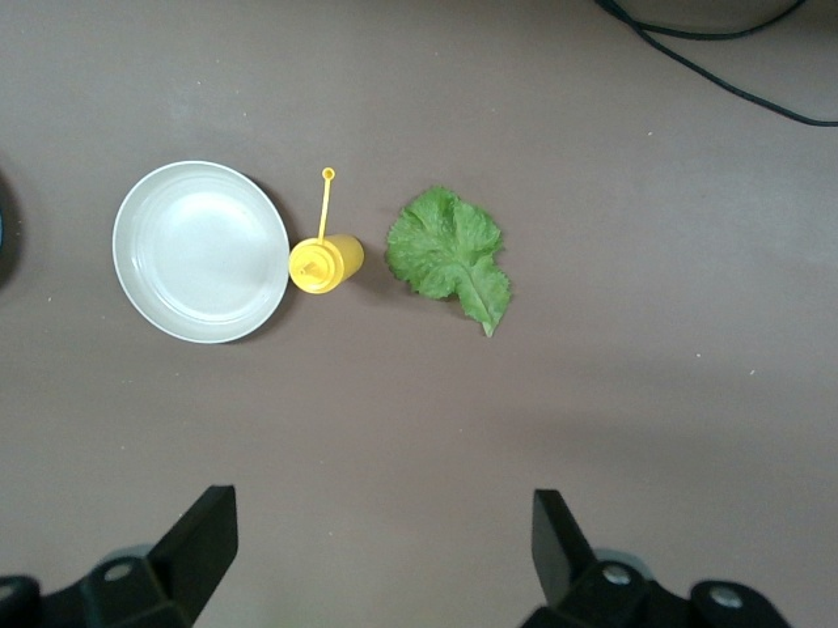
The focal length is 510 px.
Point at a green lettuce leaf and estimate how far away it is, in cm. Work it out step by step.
Position in the image: (443, 241)
Edges: (397, 219), (508, 286)
Apparent size = sqrt((508 - 397)^2 + (286 - 219)^2) = 130 px
Real size: about 14.2 cm
Distance = focal length * real size / apparent size = 510 * 14.2 / 130 = 55.7 cm
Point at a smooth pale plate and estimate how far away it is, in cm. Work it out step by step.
Position in the image: (199, 234)
Edges: (200, 161), (200, 342)
Apparent size = 342 - 161 = 181 px
Real size: about 19.8 cm
Distance = focal length * real size / apparent size = 510 * 19.8 / 181 = 55.8 cm
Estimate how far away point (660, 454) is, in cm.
59.1
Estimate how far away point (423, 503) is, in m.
0.617
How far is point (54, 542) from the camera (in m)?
0.651
